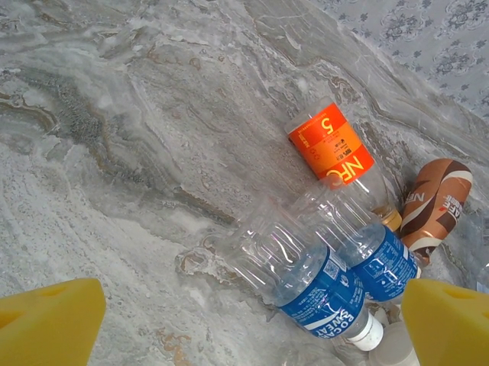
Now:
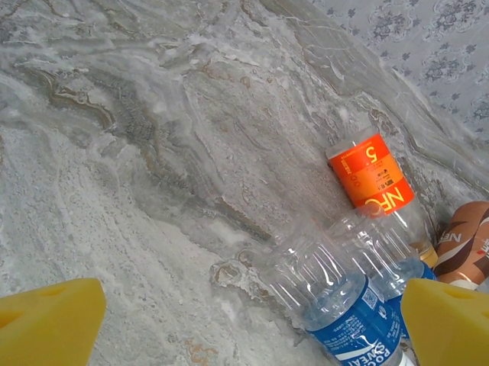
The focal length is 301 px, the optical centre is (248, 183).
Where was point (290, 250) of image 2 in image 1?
[249, 232]
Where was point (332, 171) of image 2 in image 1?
[294, 145]
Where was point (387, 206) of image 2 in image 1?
[347, 175]
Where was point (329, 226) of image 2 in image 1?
[294, 201]
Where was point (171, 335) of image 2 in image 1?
[142, 329]
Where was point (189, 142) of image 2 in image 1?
[140, 135]
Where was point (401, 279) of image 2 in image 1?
[363, 245]
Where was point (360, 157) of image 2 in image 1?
[316, 129]
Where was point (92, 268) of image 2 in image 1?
[51, 274]
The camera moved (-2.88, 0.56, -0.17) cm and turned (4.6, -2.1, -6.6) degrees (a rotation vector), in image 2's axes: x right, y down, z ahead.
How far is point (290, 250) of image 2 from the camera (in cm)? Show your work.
In image 1: (249, 232)
Lens distortion: small
Corrected for the turn = (249, 232) rotated by (-4.6, 2.1, 6.6) degrees = (253, 258)
Shift in x = 253 − 290 = -37 px
Pixels from centre = 253 − 248 = 5 px
Depth = (focal length × move right − pixels from centre × move ahead) / shift = (301 × (-2.88) − 5 × (-0.17)) / (-37) = (-866.88 − (-0.85)) / (-37) = -866.03 / (-37) = 23.4 cm
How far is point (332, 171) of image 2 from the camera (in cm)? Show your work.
In image 1: (294, 145)
Lens distortion: small
Corrected for the turn = (294, 145) rotated by (-4.6, 2.1, 6.6) degrees = (308, 175)
Shift in x = 308 − 332 = -24 px
Pixels from centre = 308 − 248 = 60 px
Depth = (focal length × move right − pixels from centre × move ahead) / shift = (301 × (-2.88) − 60 × (-0.17)) / (-24) = (-866.88 − (-10.2)) / (-24) = -856.68 / (-24) = 35.7 cm
